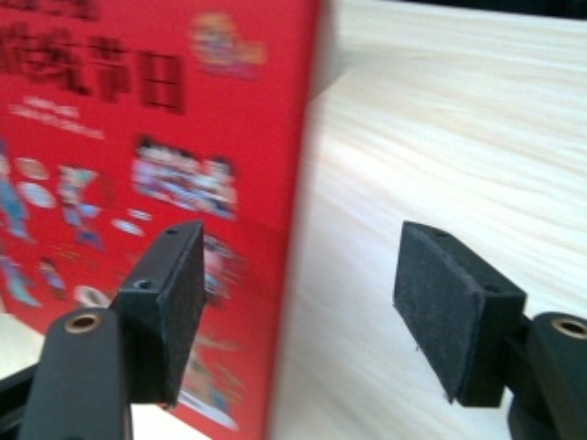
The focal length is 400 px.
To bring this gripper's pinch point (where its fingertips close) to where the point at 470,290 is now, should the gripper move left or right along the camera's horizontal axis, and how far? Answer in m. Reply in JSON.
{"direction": "right", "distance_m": 0.031}

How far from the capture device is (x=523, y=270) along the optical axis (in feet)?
0.714

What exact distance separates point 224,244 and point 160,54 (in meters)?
0.056

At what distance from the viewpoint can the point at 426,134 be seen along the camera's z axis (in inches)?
12.26

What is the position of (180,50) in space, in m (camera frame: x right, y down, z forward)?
(-0.028, -0.043, 0.098)

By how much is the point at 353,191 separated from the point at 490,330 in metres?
0.216

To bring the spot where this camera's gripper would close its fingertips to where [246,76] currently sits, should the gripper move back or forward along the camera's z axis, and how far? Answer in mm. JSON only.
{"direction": "back", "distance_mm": 19}

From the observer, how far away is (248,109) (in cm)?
9.7

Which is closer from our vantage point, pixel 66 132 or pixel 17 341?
pixel 66 132

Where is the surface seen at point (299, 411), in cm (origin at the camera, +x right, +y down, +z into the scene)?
(0.3, 9.0, 18.7)

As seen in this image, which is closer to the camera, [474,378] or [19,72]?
[474,378]

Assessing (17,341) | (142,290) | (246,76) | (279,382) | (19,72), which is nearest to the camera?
(142,290)

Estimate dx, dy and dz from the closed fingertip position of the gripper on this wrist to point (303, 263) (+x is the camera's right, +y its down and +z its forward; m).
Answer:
(0.006, 0.020, 0.135)

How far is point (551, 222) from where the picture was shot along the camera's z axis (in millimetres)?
235

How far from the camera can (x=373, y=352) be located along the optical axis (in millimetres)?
201

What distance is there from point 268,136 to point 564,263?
19.2 cm

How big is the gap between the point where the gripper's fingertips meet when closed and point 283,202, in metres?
0.014

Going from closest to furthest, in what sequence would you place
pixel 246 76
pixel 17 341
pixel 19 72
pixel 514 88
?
pixel 246 76, pixel 19 72, pixel 17 341, pixel 514 88

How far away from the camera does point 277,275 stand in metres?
0.116

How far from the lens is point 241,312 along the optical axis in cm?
12.9

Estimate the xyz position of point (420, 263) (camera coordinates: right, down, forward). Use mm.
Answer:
(28, 10, 91)

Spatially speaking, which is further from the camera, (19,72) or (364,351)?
(364,351)

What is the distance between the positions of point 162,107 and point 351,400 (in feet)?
0.502

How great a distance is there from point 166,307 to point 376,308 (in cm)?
16.7

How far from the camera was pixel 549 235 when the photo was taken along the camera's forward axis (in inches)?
9.03

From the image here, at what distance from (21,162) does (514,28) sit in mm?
436

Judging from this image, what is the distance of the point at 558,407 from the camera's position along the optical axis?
5.5cm
